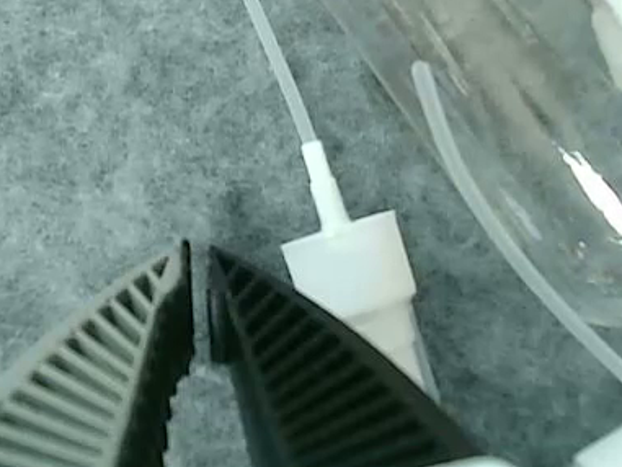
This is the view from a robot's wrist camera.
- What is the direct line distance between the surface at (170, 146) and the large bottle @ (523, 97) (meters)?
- Roughly 0.068 m.
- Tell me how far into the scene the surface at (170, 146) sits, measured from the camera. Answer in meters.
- Roughly 0.146 m.
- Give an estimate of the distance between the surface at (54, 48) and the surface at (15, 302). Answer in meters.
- Roughly 0.052 m.
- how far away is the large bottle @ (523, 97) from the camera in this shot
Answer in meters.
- Roughly 0.136 m.
